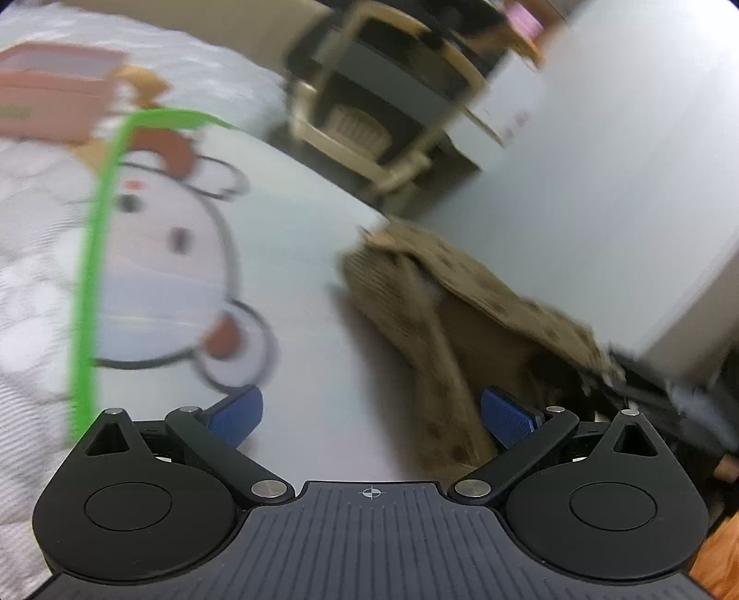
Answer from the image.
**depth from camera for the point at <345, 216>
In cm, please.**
31.8 centimeters.

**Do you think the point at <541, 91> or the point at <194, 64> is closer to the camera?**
The point at <194, 64>.

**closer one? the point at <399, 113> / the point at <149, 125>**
The point at <149, 125>.

